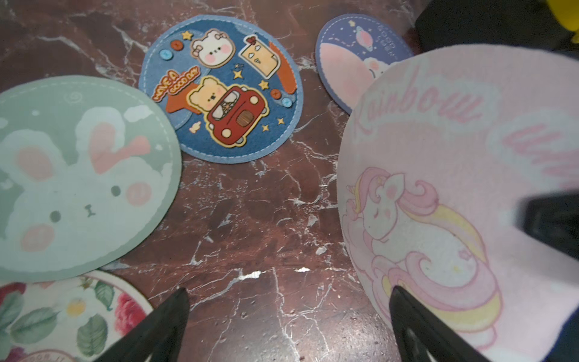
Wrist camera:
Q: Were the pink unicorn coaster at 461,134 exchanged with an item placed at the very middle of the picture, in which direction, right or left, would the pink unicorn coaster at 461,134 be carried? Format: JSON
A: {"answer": "left"}
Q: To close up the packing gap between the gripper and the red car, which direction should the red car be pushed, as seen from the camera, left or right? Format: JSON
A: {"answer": "right"}
